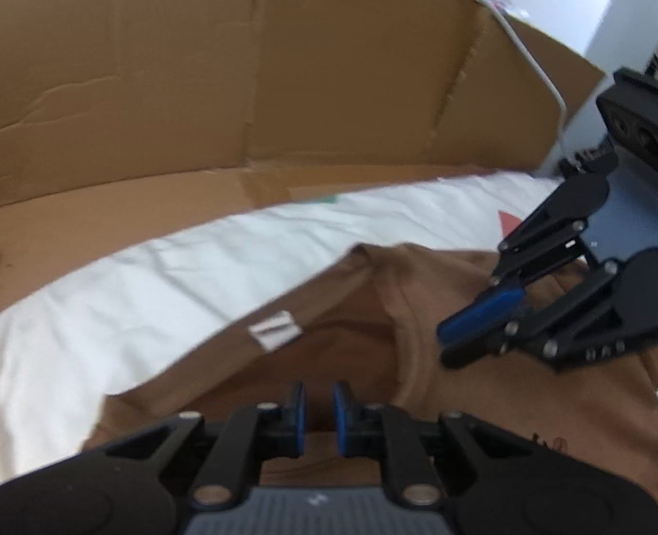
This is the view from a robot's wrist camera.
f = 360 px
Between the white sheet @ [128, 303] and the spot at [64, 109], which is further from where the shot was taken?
The spot at [64, 109]
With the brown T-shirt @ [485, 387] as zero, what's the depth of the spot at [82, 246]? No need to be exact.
44 mm
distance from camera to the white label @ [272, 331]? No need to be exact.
193 mm
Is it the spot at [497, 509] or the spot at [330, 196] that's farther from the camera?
The spot at [330, 196]
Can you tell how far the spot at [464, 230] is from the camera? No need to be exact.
289 mm
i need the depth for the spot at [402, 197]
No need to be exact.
298 mm
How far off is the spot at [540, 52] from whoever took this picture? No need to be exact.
279 mm
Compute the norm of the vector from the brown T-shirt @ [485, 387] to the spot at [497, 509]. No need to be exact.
162 mm
